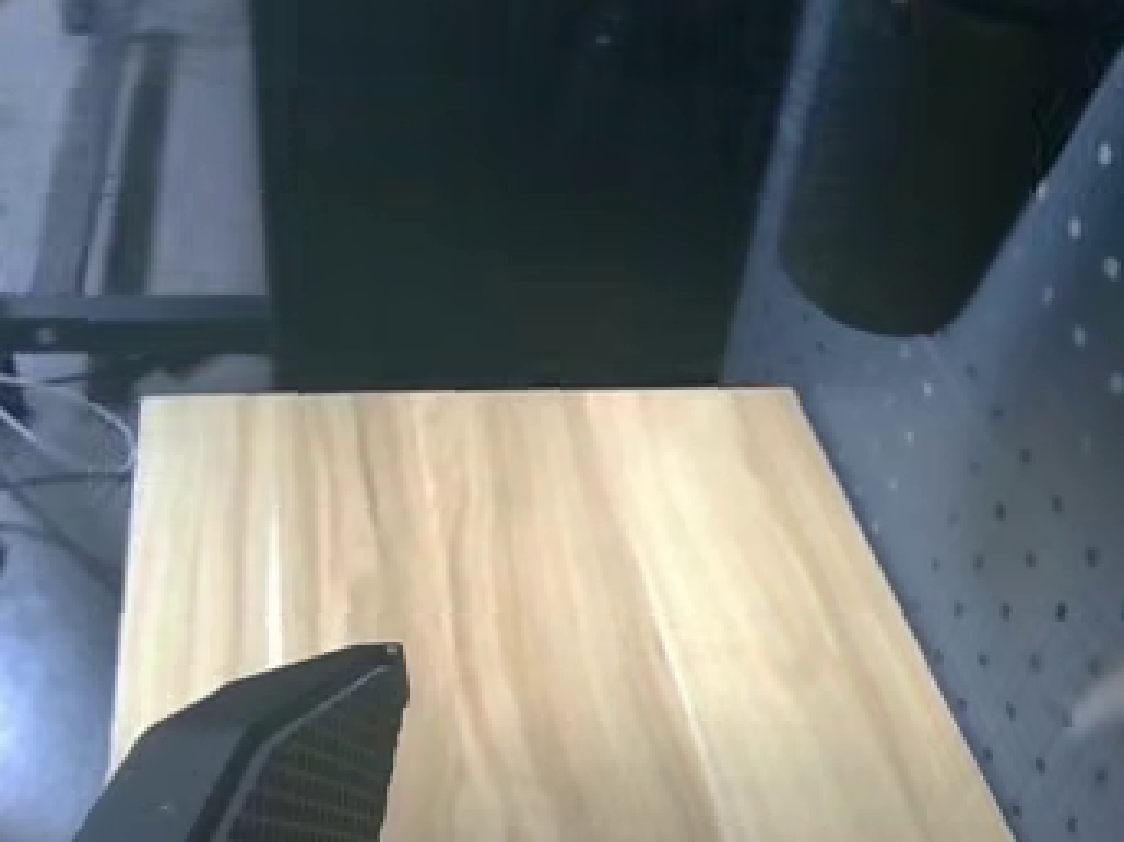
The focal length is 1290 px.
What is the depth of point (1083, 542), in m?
0.404
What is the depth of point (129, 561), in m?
0.474
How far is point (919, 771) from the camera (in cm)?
45.9
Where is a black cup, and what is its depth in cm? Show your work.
Position in the image: (955, 93)
Opposite edges: (825, 51), (1085, 101)
Apparent size = √((1085 − 825)² + (101 − 51)²) = 265 px
Actual size ≈ 6.6 cm
Depth = focal length × actual size / apparent size = 1290 × 6.6 / 265 = 32.1 cm
